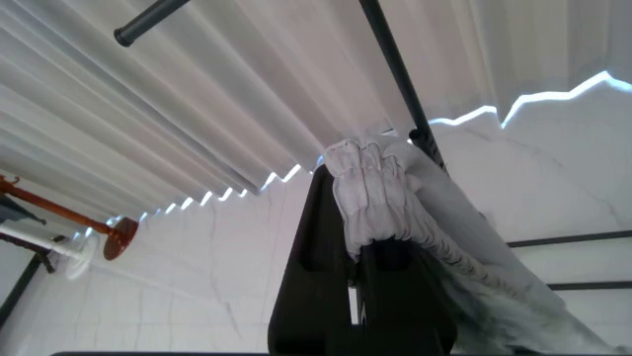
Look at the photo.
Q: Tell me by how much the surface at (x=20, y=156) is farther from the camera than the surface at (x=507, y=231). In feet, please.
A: 2.6 feet
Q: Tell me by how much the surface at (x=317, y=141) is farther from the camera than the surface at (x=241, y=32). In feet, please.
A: 1.5 feet
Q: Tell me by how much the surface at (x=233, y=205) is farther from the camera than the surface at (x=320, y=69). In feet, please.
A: 2.4 feet
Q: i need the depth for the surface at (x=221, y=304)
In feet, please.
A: 5.4 feet
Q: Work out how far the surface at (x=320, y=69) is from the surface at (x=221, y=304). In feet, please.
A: 4.1 feet
